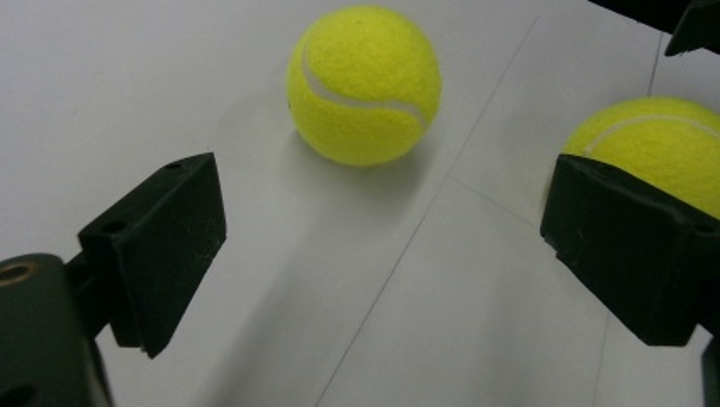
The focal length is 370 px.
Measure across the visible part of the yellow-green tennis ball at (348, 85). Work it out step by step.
True span ≈ 6.1 cm
Endpoints: (287, 85), (440, 85)
Span in the image = 440 - 287 = 153 px
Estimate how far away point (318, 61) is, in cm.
13.4
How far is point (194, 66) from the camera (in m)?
0.196
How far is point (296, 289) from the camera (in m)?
0.145
